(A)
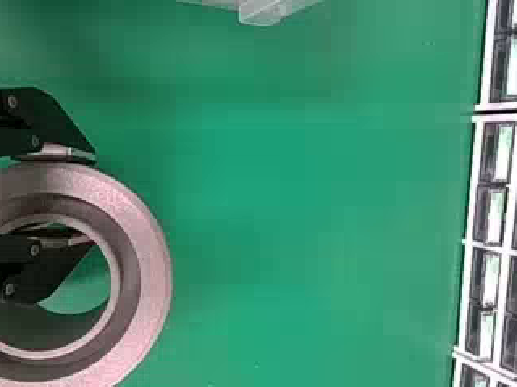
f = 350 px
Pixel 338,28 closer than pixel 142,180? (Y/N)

N

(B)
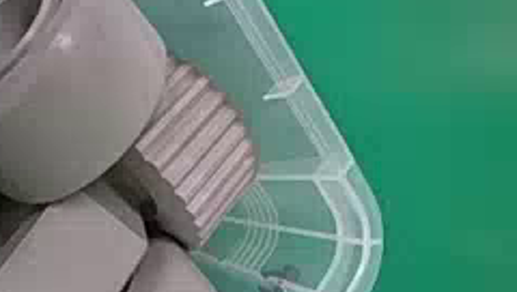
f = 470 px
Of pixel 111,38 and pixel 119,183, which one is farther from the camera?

pixel 119,183

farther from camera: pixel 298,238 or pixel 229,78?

pixel 298,238

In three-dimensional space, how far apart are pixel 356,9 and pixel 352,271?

31 centimeters

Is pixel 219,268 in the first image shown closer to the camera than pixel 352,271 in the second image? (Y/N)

N

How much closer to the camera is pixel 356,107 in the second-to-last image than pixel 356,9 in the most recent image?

13 centimeters

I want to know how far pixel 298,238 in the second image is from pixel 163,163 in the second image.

10 centimeters

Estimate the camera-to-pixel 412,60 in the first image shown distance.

37 centimeters

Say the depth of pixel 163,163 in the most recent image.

19 centimeters

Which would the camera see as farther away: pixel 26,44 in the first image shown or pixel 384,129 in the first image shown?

pixel 384,129 in the first image shown

